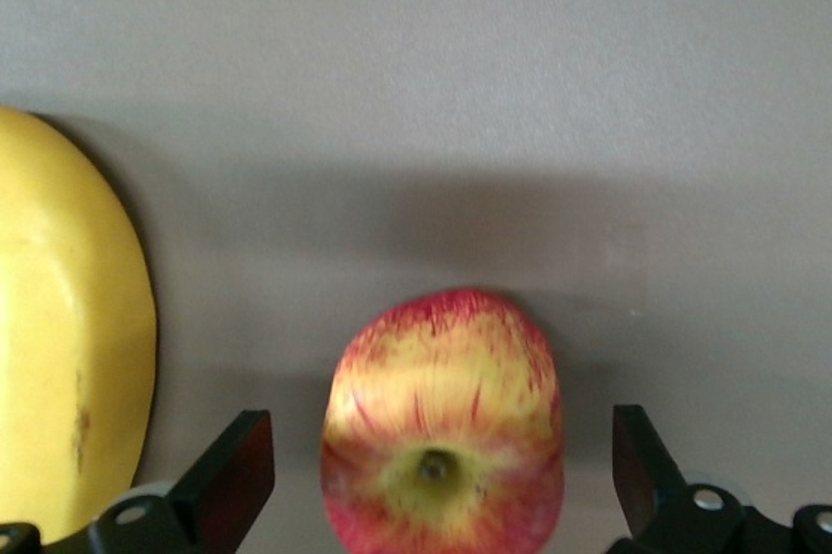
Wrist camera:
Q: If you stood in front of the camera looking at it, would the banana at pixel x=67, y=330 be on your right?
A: yes
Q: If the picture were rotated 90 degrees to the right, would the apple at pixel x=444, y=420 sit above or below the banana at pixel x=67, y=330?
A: below
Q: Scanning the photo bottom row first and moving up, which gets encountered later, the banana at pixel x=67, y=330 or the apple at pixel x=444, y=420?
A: the banana
